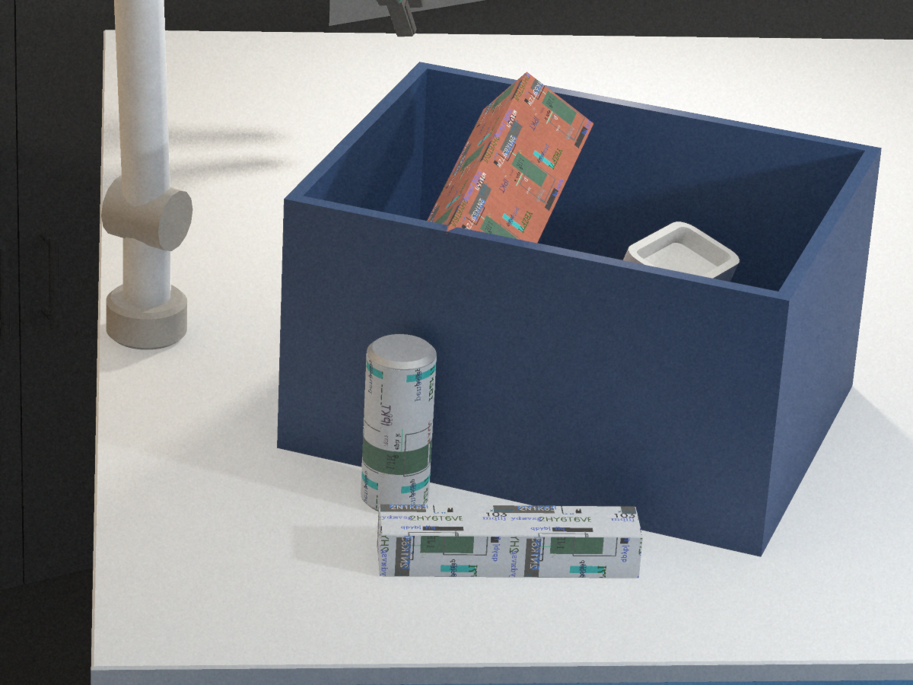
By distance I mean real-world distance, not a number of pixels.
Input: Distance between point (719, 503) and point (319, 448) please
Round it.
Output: About 0.3 meters
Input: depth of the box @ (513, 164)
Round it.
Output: About 2.5 meters
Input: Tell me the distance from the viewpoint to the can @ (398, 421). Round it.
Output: About 2.4 meters
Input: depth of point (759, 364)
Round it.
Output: About 2.4 meters
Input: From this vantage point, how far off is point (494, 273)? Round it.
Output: About 2.4 meters
